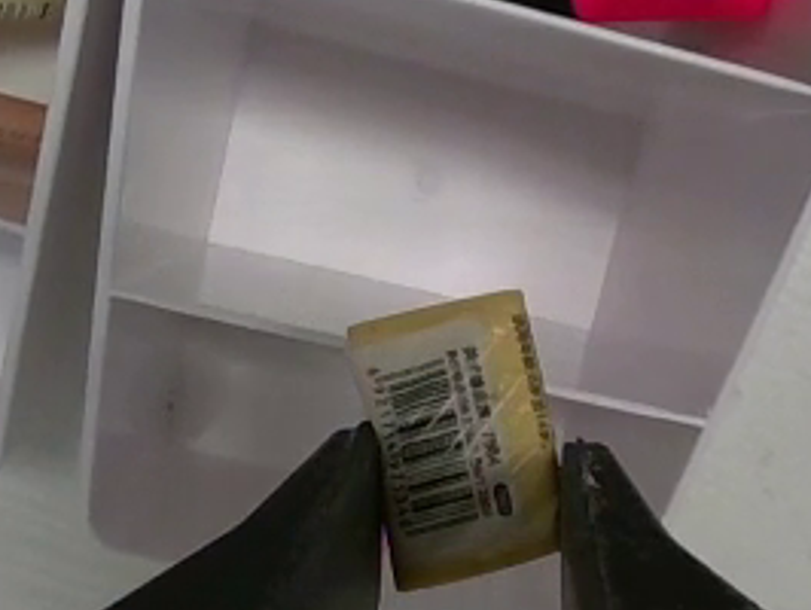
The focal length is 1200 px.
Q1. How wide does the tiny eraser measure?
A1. 20mm

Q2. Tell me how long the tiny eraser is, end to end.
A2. 31mm

